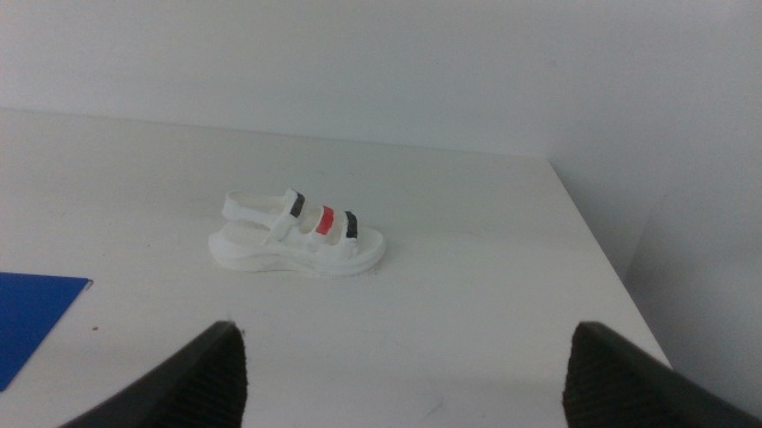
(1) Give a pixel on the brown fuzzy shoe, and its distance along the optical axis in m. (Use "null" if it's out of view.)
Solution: null
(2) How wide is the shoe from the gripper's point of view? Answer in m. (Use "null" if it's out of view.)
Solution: about 0.06 m
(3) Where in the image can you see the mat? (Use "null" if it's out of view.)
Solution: (29, 315)
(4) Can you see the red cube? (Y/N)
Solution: N
